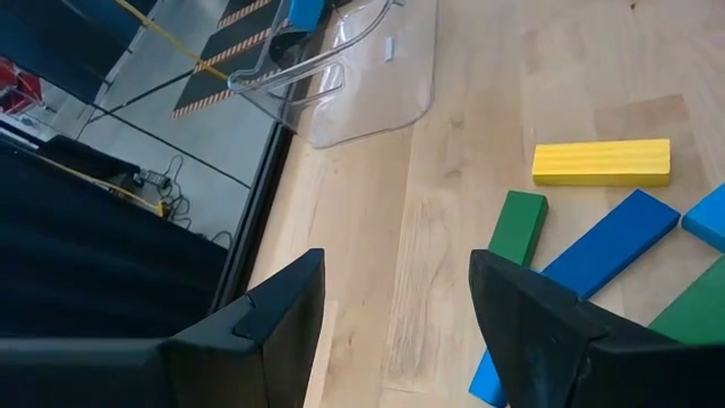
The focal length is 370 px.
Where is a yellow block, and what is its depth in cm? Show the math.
Position in the image: (620, 163)
Opposite edges: (601, 142), (601, 185)
Span in pixels = 185 - 142 = 43 px
Actual span: about 2.7 cm
Distance from the camera = focal length * actual span / span in pixels = 370 * 2.7 / 43 = 23.2 cm
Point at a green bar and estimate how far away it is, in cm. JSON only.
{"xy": [522, 217], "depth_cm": 23.2}
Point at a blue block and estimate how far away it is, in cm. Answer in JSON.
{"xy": [704, 220], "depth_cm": 18.2}
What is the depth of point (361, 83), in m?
0.409
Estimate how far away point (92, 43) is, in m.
4.326
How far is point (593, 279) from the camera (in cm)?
19.7
